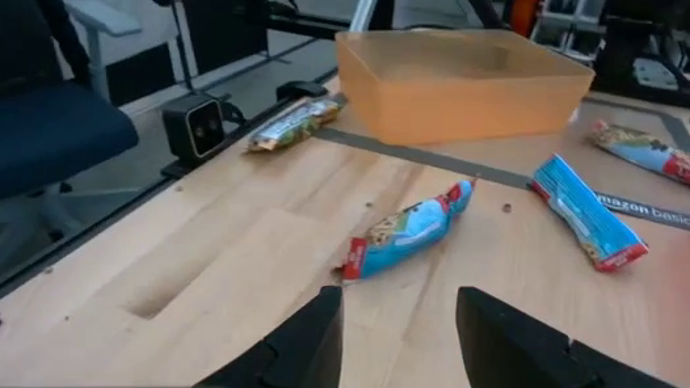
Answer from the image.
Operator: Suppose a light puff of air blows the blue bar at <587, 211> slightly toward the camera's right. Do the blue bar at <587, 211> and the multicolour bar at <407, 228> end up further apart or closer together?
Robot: further apart
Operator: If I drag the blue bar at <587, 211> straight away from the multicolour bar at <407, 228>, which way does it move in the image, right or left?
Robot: right
